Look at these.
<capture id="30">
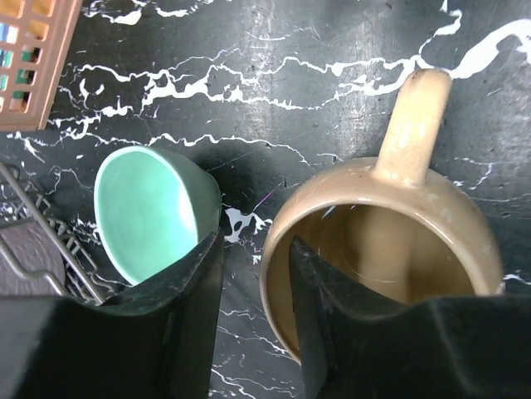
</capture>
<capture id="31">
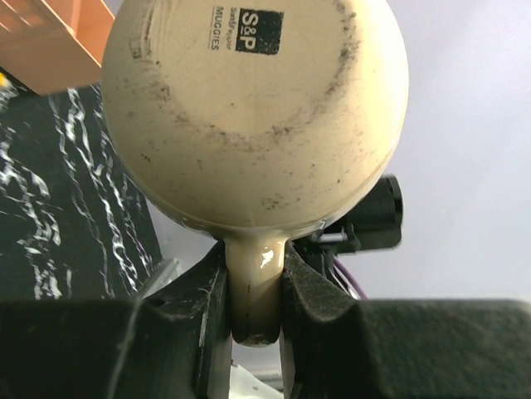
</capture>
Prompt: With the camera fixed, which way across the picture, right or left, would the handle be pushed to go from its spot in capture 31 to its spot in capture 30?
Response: Right.

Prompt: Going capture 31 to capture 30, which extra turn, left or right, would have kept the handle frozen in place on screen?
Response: Right.

